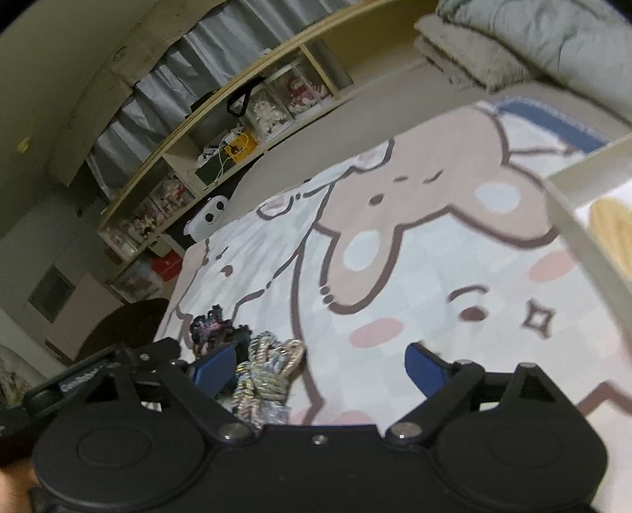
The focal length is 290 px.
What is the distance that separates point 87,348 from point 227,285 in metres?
1.007

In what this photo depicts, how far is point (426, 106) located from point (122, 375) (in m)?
0.717

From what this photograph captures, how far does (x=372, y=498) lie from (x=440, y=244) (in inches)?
10.77

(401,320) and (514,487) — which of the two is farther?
(401,320)

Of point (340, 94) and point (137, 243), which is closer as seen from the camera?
point (340, 94)

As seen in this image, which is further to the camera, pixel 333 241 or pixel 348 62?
pixel 348 62

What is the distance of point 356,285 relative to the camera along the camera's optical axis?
0.305m

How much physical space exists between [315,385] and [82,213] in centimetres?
266.8

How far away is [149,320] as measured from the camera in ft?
3.291

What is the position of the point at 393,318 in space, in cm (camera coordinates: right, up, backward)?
(6.3, -3.9, -25.3)

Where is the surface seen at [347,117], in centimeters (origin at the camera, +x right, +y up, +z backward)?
(7.3, 45.4, -76.9)

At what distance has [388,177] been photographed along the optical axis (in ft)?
1.367

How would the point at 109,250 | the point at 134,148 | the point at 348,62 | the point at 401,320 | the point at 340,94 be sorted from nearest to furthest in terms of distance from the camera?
the point at 401,320 → the point at 340,94 → the point at 348,62 → the point at 134,148 → the point at 109,250

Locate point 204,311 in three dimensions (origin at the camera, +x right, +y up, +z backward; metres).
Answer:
(-0.188, -0.060, -0.442)

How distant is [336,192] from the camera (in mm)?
469

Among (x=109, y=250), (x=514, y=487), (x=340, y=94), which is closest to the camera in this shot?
(x=514, y=487)

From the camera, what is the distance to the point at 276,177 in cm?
73.5

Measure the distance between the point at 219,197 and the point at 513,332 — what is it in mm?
1135

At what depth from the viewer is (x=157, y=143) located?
129.7 cm

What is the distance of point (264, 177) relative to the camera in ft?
2.662

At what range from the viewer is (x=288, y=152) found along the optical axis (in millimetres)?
842

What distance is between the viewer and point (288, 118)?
102.8cm

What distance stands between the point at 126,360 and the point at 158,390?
11.5cm
